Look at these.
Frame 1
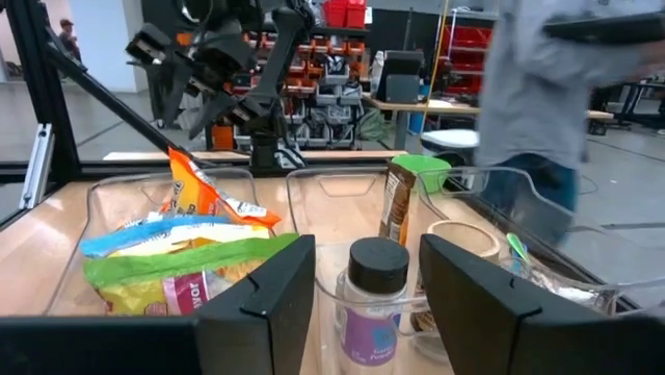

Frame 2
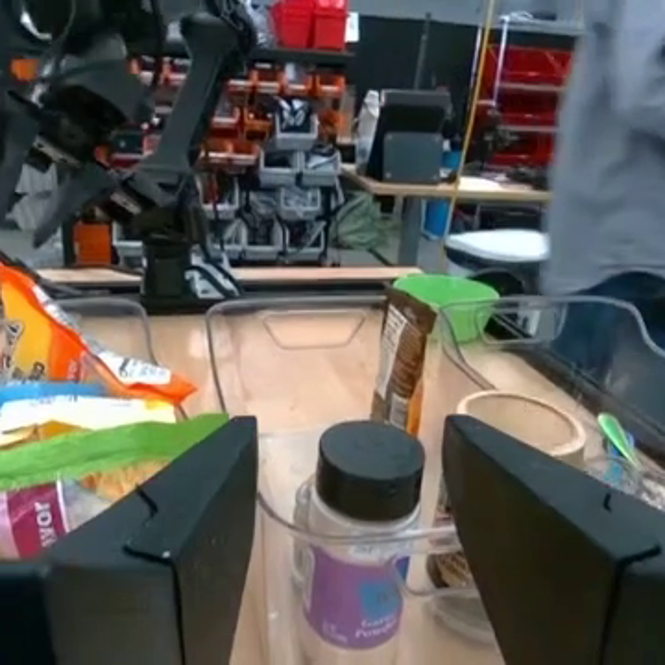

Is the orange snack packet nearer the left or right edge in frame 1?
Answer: Left.
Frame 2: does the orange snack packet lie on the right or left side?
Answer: Left.
